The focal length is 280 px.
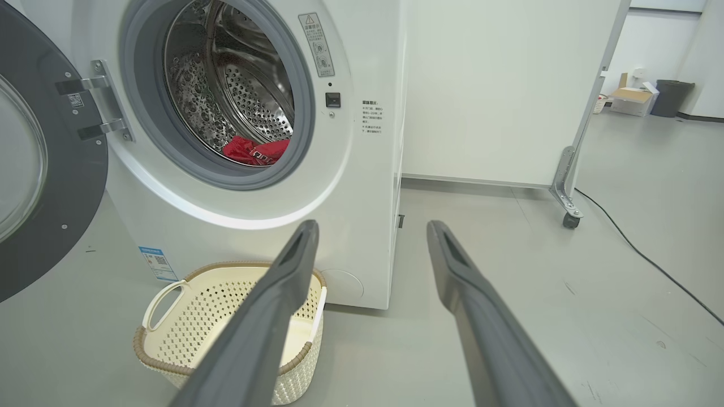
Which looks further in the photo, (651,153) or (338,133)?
(651,153)

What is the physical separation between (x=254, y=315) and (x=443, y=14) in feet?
3.03

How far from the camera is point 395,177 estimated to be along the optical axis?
439 mm

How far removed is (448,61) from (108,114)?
0.82m

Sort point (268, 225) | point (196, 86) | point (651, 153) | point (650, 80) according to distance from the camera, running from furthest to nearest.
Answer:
1. point (650, 80)
2. point (651, 153)
3. point (196, 86)
4. point (268, 225)

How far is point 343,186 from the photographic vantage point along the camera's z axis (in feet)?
1.44

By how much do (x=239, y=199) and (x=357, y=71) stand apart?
313 mm

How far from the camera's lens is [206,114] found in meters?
0.68

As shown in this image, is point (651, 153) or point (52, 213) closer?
point (52, 213)

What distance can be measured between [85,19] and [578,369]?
38.96 inches

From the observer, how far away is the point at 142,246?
59.2 cm

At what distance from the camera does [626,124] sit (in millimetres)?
1899

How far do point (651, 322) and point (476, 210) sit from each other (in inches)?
20.24

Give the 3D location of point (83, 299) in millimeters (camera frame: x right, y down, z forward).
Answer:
(-658, 235, 633)

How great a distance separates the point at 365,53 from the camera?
0.34 m

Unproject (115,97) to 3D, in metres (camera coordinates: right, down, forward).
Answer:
(-0.395, -0.168, 0.435)

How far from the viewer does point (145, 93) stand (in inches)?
17.28

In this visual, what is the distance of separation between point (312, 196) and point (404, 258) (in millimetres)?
384

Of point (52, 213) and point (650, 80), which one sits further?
point (650, 80)

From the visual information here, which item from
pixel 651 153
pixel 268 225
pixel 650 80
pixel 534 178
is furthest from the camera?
pixel 650 80

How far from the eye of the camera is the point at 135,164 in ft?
1.62

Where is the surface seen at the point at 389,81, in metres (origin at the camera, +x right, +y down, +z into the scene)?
(0.037, -0.152, 0.349)

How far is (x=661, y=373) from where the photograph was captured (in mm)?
474
